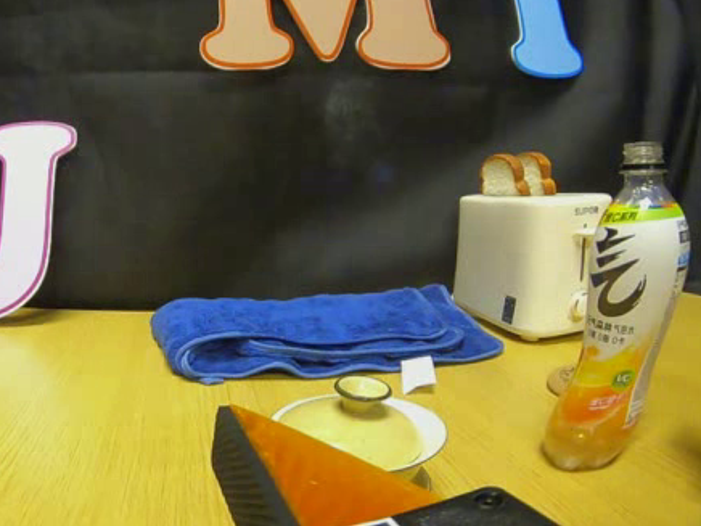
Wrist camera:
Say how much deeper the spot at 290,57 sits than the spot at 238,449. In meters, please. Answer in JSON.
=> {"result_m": 0.467}
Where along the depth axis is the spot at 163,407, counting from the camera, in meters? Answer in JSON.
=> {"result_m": 0.371}
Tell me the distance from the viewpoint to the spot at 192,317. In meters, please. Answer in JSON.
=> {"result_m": 0.513}
